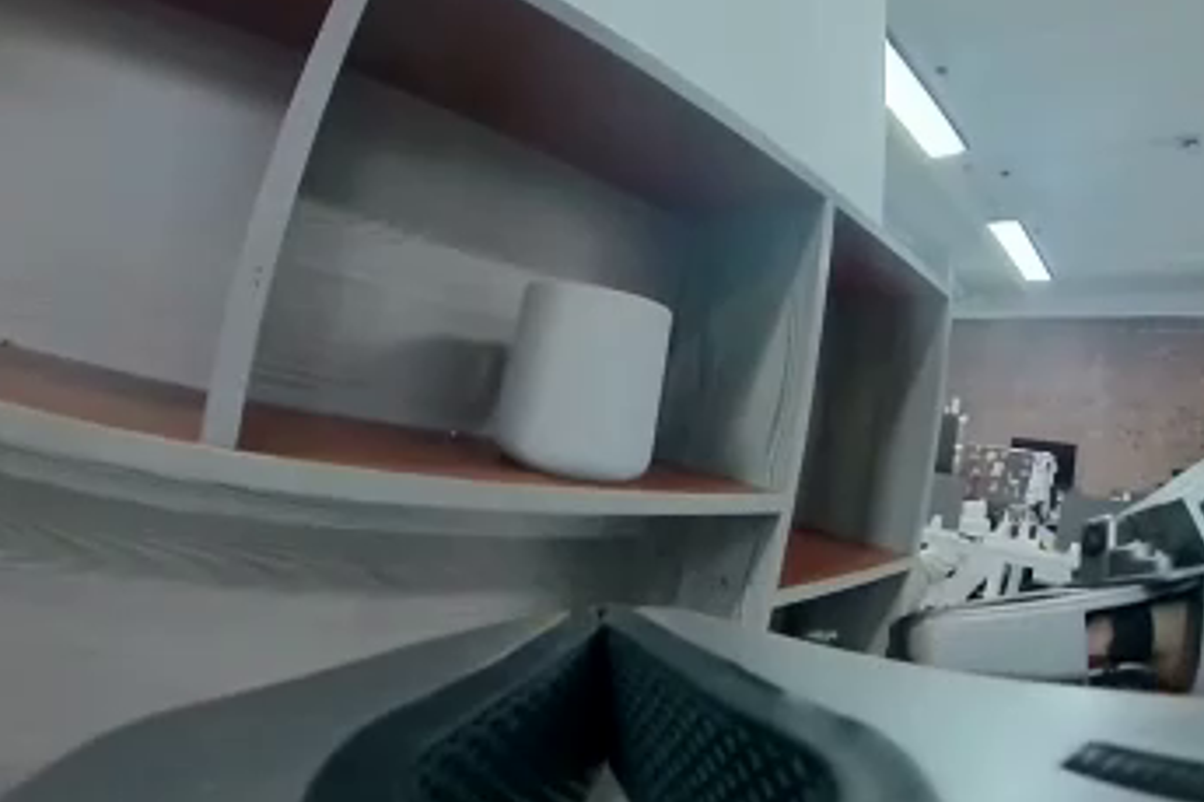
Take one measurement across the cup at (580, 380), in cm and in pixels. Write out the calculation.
True span ≈ 7.9 cm
Edge pixels: (506, 367), (661, 396)
Apparent span = √((661 - 506)² + (396 - 367)²) = 158 px
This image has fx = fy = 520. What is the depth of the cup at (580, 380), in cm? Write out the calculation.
Distance = focal length × true span / apparent span = 520 × 7.9 / 158 = 26.0 cm
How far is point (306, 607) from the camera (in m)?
0.274
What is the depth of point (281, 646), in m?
0.263
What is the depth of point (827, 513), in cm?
55.2
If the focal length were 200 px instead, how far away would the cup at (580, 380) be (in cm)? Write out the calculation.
Distance = focal length × true span / apparent span = 200 × 7.9 / 158 = 10.0 cm
